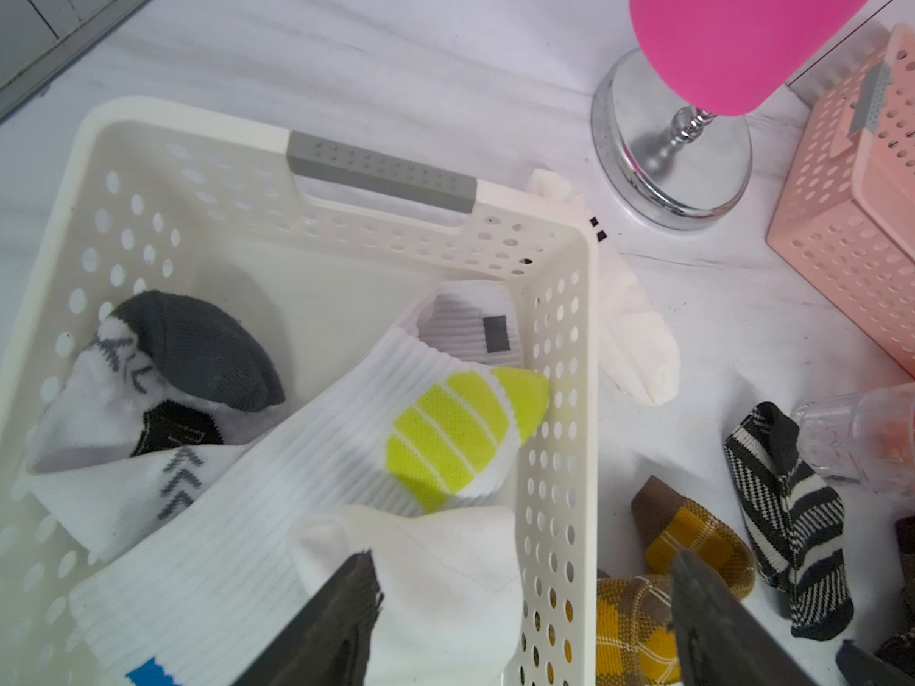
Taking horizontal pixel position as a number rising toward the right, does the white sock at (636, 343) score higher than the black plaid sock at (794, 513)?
no

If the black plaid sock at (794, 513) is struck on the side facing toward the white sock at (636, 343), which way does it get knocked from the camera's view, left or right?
right

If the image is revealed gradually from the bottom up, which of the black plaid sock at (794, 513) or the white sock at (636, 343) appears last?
the white sock

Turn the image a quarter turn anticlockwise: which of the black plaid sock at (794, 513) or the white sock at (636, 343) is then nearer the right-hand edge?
the black plaid sock

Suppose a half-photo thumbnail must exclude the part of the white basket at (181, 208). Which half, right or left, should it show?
right

